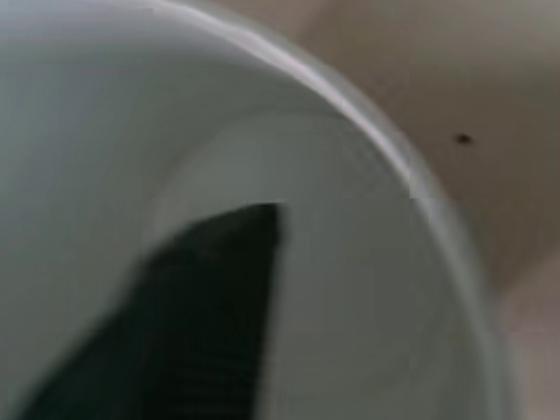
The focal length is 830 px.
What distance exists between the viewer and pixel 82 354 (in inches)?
2.86

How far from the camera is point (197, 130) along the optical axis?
13.7cm

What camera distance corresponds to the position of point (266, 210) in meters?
0.098

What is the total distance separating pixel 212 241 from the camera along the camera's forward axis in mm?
86

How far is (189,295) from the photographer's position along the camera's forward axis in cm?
7.7
